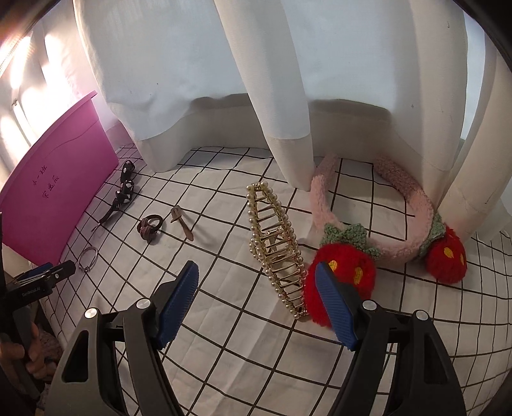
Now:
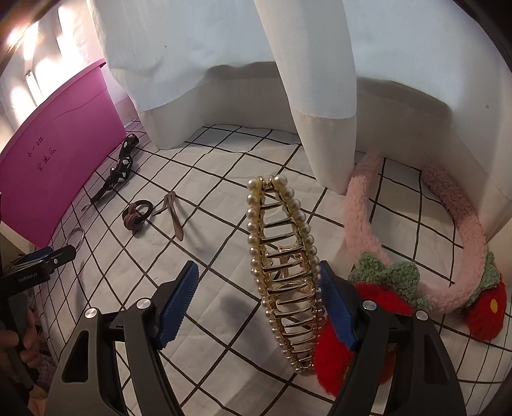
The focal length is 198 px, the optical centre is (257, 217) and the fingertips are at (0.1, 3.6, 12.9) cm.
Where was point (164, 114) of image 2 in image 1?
[160, 142]
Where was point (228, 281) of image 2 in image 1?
[234, 262]
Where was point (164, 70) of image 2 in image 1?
[157, 104]
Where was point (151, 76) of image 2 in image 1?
[147, 110]
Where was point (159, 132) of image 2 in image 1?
[156, 157]
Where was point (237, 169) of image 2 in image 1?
[227, 182]
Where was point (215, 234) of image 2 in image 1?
[218, 231]
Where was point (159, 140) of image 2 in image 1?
[156, 164]
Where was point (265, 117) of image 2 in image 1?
[243, 138]
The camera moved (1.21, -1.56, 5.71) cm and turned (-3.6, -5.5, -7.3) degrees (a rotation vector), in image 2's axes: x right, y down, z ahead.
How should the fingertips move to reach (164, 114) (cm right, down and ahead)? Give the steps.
In image 1: (160, 142)
Lens distortion: too large to triangulate
Depth by eye ~ 20.9 cm
Right of the camera ~ -11.9 cm
Down from the camera ~ -13.4 cm
Offset = (right, down, depth) - fingertips = (-11.9, -13.4, 20.9) - (0.1, 3.6, 12.9) = (-12.0, -17.0, 8.0) cm
Between the fingers? no
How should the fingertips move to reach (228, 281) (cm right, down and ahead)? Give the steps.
In image 1: (234, 262)
Lens distortion: small
Corrected for the turn = (234, 262) rotated by (3.6, 5.5, 7.3) degrees = (249, 247)
Shift in y = 247 - 281 = -34 px
Pixels from centre = 247 - 217 = 30 px
Depth = (focal length * move down - pixels from centre * move ahead) / shift = (198 * (-1.56) - 30 * 5.71) / (-34) = (-308.88 - 171.3) / (-34) = -480.18 / (-34) = 14.1 cm
Right of the camera = (x - centre x) * depth / focal length = (228 - 257) * 14.1 / 198 = -2.1 cm
Down from the camera = (y - centre y) * depth / focal length = (281 - 217) * 14.1 / 198 = 4.6 cm
Offset = (right, down, depth) - fingertips = (-2.1, 4.6, 14.1) - (0.1, 3.6, 12.9) = (-2.2, 1.0, 1.2) cm
Between the fingers? maybe
